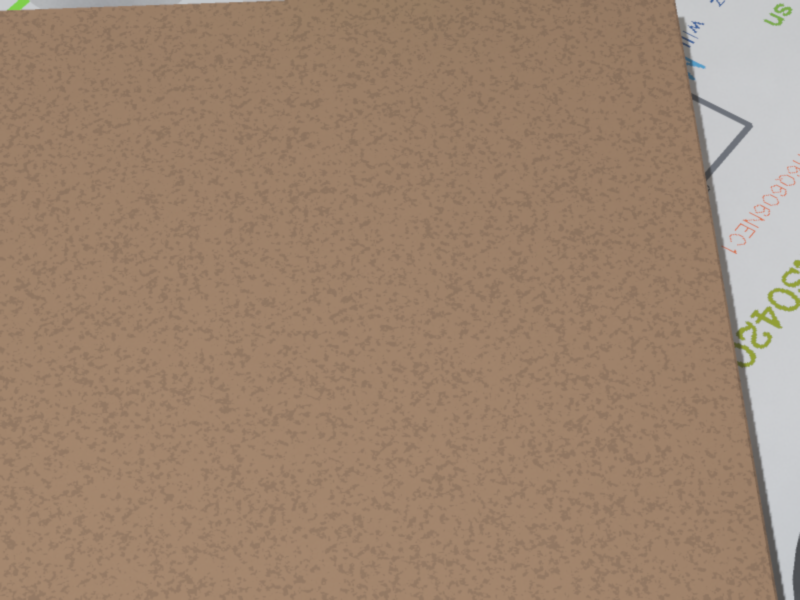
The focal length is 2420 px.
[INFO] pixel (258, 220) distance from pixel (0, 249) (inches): 3.0
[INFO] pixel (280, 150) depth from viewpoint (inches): 28.5
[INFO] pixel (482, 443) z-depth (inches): 25.9
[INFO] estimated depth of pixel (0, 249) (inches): 27.6
